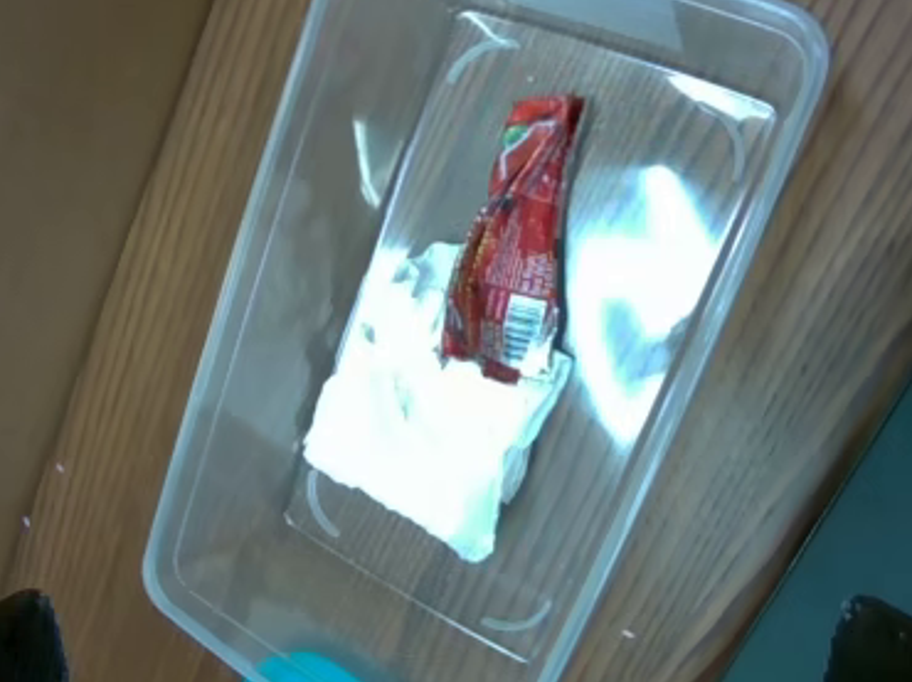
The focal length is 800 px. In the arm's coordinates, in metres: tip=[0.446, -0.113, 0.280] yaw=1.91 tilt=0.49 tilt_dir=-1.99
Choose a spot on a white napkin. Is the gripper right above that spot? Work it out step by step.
White napkin: pixel (425, 429)
Spot straight below the gripper: (675, 367)
Error right in the picture ≈ -0.120 m
Error up in the picture ≈ -0.036 m
Picture right, in the arm's axes = (cos(yaw), sin(yaw)) = (cos(1.91), sin(1.91)) = (-0.333, 0.943)
Picture up, in the arm's axes = (-sin(yaw), cos(yaw)) = (-0.943, -0.333)
Move = error right × picture right + error up × picture up = -0.120 × (-0.333, 0.943) + (-0.036) × (-0.943, -0.333) = (0.074, -0.101) m
New position = tip + move = (0.446, -0.113) + (0.074, -0.101) = (0.520, -0.214) m
Length of the move = √(0.074² + (-0.101)²) = 0.125 m
Lined up (within 0.02 m)? 0.125 ≥ 0.02, so no
